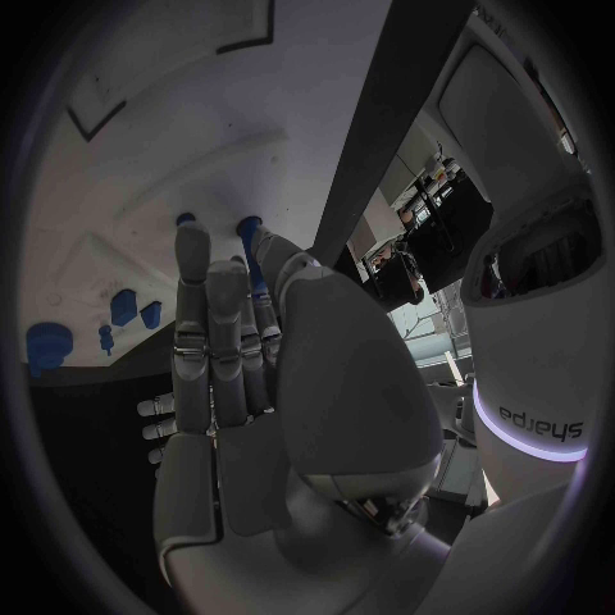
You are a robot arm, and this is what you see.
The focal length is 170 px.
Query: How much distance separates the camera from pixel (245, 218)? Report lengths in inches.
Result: 4.8in
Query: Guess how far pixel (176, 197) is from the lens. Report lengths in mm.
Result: 73mm
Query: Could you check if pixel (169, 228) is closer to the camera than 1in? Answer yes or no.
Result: no
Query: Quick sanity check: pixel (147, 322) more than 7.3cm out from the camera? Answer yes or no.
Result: yes
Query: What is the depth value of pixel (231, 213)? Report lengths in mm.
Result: 109mm
